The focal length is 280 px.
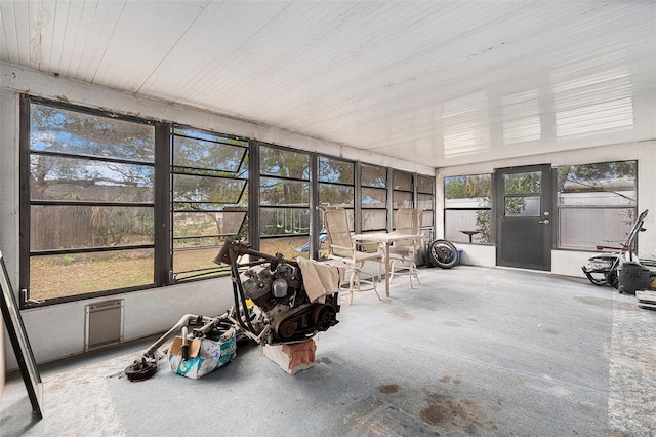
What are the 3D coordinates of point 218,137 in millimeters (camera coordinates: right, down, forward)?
(-1354, -998, 3490)

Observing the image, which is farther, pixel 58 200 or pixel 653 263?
pixel 653 263

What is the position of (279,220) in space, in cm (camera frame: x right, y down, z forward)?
(-71, 2, 408)

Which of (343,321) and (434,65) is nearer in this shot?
(434,65)

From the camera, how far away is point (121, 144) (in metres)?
2.79

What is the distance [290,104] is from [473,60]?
184cm

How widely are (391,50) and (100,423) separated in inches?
121

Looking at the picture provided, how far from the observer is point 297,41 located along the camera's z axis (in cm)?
199

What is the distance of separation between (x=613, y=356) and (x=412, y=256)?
254 cm

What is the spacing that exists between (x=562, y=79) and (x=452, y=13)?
1659mm

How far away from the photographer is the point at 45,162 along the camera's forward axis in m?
2.42

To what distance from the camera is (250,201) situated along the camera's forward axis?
370cm

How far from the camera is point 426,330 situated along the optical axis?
9.66 feet

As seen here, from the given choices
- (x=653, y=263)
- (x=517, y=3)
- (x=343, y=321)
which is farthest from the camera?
(x=653, y=263)

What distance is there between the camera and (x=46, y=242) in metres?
2.42

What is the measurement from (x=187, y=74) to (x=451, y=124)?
3.28 meters

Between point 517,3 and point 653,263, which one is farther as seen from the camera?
point 653,263

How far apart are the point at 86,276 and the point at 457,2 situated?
359cm

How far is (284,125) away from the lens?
3.99 metres

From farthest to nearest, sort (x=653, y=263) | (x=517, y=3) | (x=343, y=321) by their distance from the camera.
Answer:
(x=653, y=263) → (x=343, y=321) → (x=517, y=3)

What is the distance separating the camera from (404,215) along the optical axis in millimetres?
5266

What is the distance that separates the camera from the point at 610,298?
4.08 metres

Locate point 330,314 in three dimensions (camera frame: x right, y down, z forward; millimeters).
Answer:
(20, 766, 2248)
